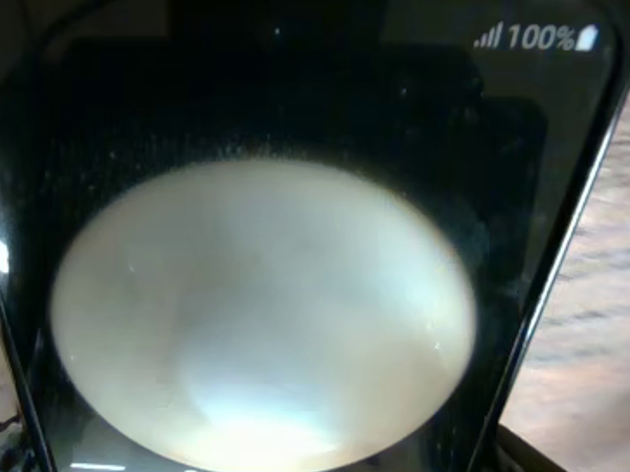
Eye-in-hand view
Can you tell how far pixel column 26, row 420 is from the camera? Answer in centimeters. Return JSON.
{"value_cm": 8.1}
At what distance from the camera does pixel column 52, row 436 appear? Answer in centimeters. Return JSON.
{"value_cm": 8.2}
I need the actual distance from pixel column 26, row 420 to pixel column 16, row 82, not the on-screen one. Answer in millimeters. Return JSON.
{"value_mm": 51}
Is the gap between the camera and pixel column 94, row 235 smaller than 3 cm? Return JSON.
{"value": false}
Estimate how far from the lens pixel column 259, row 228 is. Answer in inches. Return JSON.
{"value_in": 2.7}
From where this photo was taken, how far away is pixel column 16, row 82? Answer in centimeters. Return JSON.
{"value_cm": 5.8}
